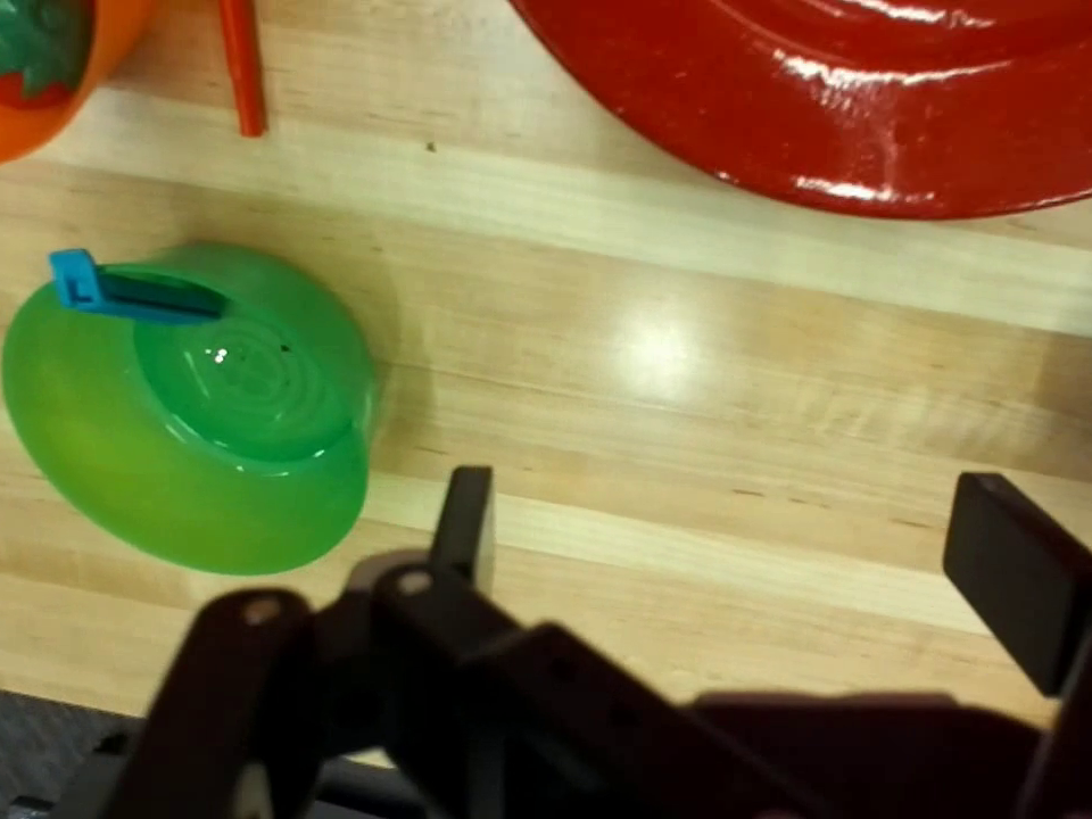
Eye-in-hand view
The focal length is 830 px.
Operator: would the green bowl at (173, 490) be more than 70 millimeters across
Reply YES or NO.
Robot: YES
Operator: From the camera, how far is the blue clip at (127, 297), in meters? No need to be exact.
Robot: 0.25
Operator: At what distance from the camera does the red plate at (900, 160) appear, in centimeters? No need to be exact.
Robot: 22
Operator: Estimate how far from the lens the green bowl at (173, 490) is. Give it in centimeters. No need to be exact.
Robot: 32
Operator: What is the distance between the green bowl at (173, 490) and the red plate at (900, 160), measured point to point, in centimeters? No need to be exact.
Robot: 27
